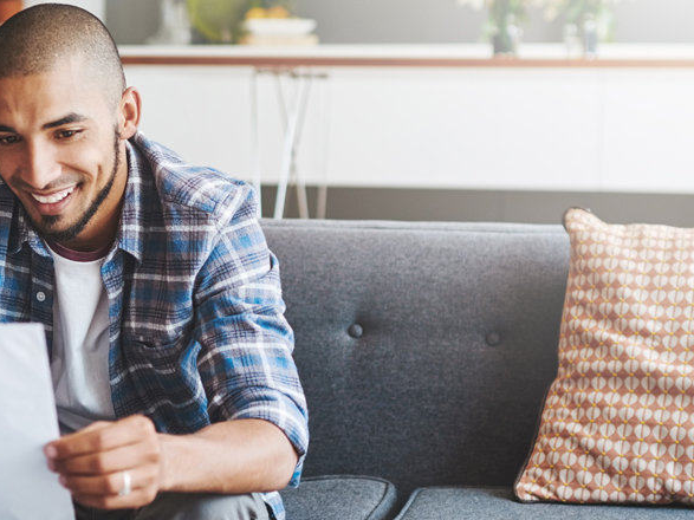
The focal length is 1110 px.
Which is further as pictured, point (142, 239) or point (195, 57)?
point (195, 57)

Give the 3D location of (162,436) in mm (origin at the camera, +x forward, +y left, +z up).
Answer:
(954, 160, -154)

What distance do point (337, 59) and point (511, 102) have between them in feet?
5.16

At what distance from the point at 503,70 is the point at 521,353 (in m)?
1.87

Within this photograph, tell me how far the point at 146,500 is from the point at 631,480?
2.32ft

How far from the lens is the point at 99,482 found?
87 cm

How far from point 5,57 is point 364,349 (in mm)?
703

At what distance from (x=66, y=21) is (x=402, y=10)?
4.19 meters

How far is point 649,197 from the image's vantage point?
15.9ft

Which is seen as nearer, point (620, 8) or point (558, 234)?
point (558, 234)

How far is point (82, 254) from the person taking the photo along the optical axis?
1273 millimetres

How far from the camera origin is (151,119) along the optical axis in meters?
5.04

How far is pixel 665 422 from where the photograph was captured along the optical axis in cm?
140

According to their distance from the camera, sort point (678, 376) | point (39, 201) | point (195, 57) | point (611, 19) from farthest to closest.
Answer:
point (611, 19), point (195, 57), point (678, 376), point (39, 201)

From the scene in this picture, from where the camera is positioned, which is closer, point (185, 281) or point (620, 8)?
point (185, 281)

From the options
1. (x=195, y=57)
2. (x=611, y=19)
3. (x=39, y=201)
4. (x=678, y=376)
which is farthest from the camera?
(x=611, y=19)

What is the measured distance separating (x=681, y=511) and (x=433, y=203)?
3.59 m

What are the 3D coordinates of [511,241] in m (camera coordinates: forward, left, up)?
(1.62, -0.23, 0.03)

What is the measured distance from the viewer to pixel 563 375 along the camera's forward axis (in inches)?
58.5

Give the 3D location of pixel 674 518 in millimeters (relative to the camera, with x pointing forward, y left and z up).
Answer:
(1364, -384, -305)

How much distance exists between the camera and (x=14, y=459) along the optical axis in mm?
876

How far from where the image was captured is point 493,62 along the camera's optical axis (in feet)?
10.8

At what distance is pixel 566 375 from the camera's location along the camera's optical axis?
1478mm
